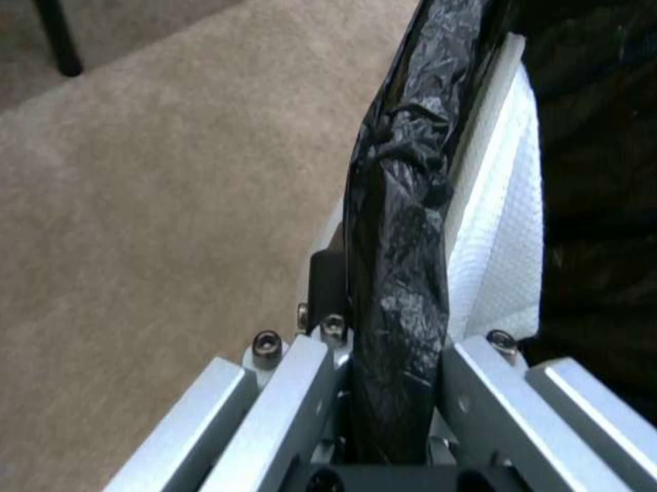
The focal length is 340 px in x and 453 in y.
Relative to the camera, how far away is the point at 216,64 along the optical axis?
511 mm

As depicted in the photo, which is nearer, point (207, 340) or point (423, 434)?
point (423, 434)

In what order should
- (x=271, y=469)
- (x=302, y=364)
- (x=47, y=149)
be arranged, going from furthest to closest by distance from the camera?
1. (x=47, y=149)
2. (x=302, y=364)
3. (x=271, y=469)

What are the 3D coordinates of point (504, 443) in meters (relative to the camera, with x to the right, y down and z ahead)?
(0.039, 0.033, 0.073)

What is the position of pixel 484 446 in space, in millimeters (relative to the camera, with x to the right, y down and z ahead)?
(38, 36, 80)

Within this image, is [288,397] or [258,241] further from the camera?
[258,241]

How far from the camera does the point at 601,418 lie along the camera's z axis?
71 mm

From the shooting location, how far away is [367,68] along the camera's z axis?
0.648 meters

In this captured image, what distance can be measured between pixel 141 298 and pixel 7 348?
12.0cm

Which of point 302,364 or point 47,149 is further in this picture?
point 47,149

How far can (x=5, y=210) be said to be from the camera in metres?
0.357

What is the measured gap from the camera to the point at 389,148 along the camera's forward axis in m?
0.104

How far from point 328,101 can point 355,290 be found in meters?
0.523

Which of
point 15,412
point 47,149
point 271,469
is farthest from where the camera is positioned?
point 47,149

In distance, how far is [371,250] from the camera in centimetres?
10.0

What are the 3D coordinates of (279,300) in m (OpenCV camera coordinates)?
(-0.066, 0.054, 0.441)

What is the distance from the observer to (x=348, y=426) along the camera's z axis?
0.101 meters

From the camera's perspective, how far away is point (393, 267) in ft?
0.319

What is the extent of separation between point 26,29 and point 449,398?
1.909 feet

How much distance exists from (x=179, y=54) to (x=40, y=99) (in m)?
0.178

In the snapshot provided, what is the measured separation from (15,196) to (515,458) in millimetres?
492

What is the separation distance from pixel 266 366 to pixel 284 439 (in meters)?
0.029

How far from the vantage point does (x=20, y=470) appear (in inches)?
11.97
